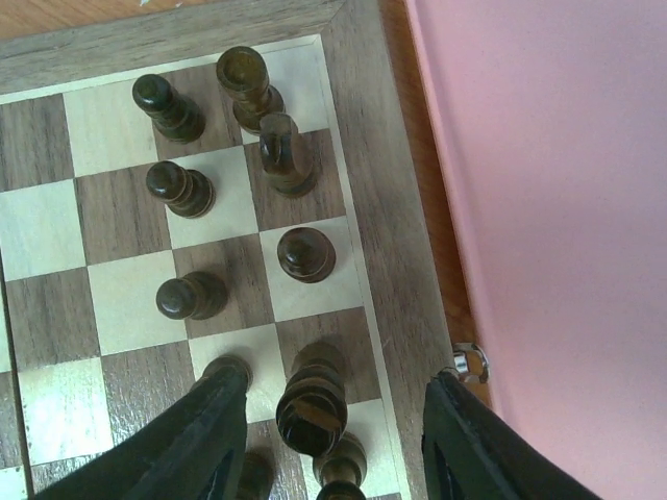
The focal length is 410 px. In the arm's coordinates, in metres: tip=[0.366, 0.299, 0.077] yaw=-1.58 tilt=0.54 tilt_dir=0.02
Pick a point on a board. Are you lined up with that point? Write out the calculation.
Board: at (89, 245)
Where the gripper would land: (338, 393)
Gap right in the image: about -0.085 m
Gap up in the image: about 0.037 m
Image right, in the arm's axes = (cos(yaw), sin(yaw)) = (cos(-1.58), sin(-1.58)) = (-0.009, -1.000)
Image up, in the arm's axes = (-sin(yaw), cos(yaw)) = (1.000, -0.009)
Move = gap right * image right + gap up * image up = -0.085 * (-0.009, -1.000) + 0.037 * (1.000, -0.009) = (0.038, 0.085) m
Target = tip + move = (0.366, 0.299) + (0.038, 0.085) = (0.404, 0.384) m
Length of the move = sqrt(0.038^2 + 0.085^2) = 0.093 m
Lined up (within 0.02 m)? 0.093 >= 0.02, so no
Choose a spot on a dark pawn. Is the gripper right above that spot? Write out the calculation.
Dark pawn: at (179, 119)
Where the gripper would land: (338, 393)
Gap right in the image: about -0.051 m
Gap up in the image: about 0.077 m
Image right, in the arm's axes = (cos(yaw), sin(yaw)) = (cos(-1.58), sin(-1.58)) = (-0.009, -1.000)
Image up, in the arm's axes = (-sin(yaw), cos(yaw)) = (1.000, -0.009)
Move = gap right * image right + gap up * image up = -0.051 * (-0.009, -1.000) + 0.077 * (1.000, -0.009) = (0.077, 0.050) m
Target = tip + move = (0.366, 0.299) + (0.077, 0.050) = (0.443, 0.349) m
Length of the move = sqrt(0.077^2 + 0.050^2) = 0.092 m
Lined up (within 0.02 m)? 0.092 >= 0.02, so no
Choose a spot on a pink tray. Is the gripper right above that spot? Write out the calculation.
Pink tray: at (547, 91)
Where the gripper would land: (338, 393)
Gap right in the image: about 0.081 m
Gap up in the image: about 0.104 m
Image right, in the arm's axes = (cos(yaw), sin(yaw)) = (cos(-1.58), sin(-1.58)) = (-0.009, -1.000)
Image up, in the arm's axes = (-sin(yaw), cos(yaw)) = (1.000, -0.009)
Move = gap right * image right + gap up * image up = 0.081 * (-0.009, -1.000) + 0.104 * (1.000, -0.009) = (0.103, -0.082) m
Target = tip + move = (0.366, 0.299) + (0.103, -0.082) = (0.469, 0.217) m
Length of the move = sqrt(0.103^2 + (-0.082)^2) = 0.132 m
Lined up (within 0.02 m)? 0.132 >= 0.02, so no
